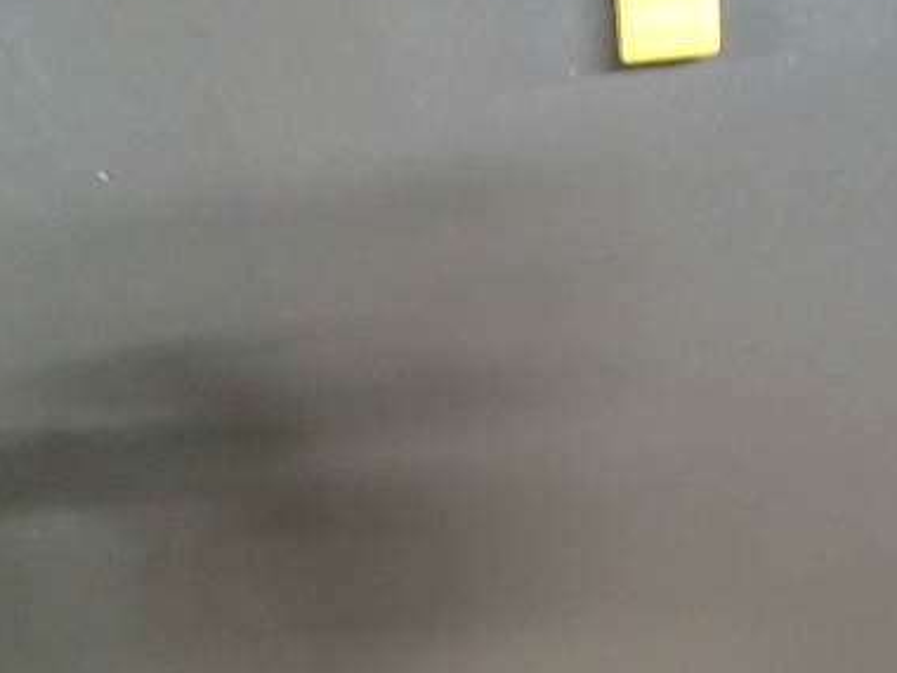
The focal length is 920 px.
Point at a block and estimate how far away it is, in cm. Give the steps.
Pixel: (669, 5)
Endpoints: (614, 11), (720, 1)
Apparent span = √((720 - 614)² + (11 - 1)²) = 106 px
Real span ≈ 5.5 cm
Distance = focal length · real span / apparent span = 920 · 5.5 / 106 = 47.7 cm
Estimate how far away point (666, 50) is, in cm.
47.8
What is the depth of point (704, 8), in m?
0.470
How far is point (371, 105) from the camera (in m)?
0.513
